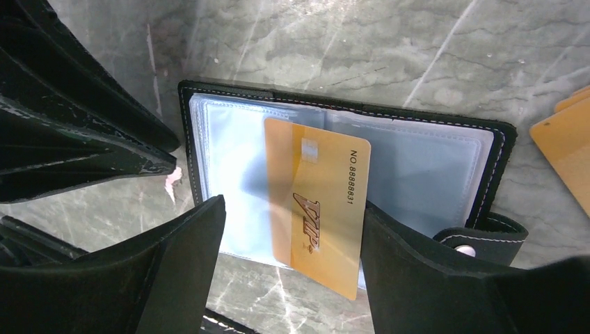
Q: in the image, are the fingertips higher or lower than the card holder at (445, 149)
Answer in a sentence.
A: In the image, the fingertips appear lower than the card holder at (445, 149).
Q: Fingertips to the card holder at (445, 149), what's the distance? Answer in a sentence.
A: That's about 2.9 in.
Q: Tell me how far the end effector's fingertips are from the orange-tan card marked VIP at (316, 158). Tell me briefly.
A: Roughly 1.2 in.
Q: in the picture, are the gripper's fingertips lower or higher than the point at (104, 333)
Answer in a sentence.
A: In the picture, the gripper's fingertips appear higher than the point at (104, 333).
